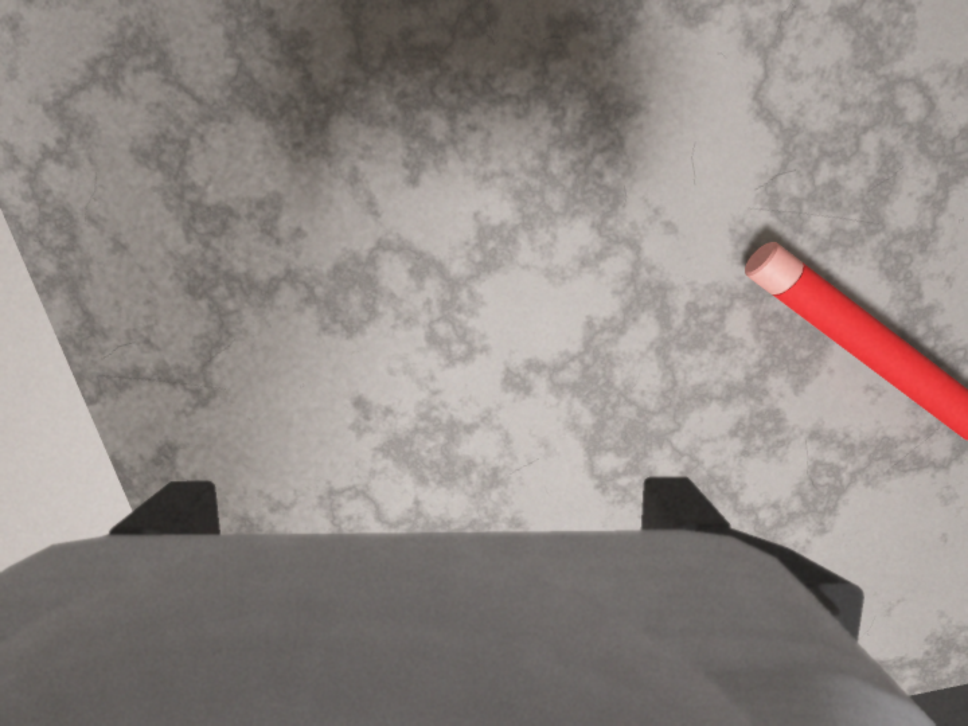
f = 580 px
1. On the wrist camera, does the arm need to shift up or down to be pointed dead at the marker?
up
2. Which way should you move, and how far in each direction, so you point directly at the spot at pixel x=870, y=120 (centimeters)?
15.9 centimetres right / 10.1 centimetres up
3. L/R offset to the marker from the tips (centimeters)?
15.6 centimetres right
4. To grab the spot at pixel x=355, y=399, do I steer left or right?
left
